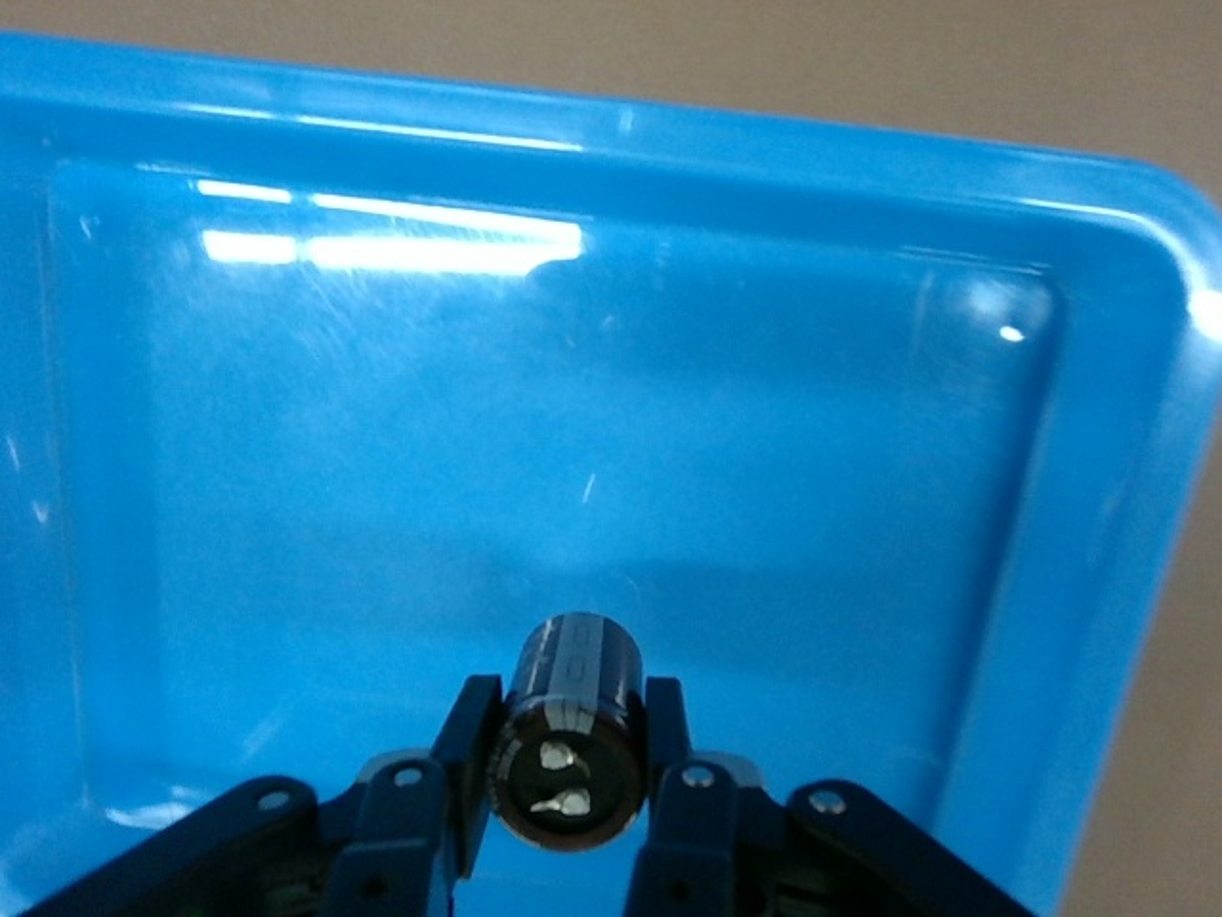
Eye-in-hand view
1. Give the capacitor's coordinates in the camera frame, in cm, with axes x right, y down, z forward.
-0.9, 5.3, 13.0
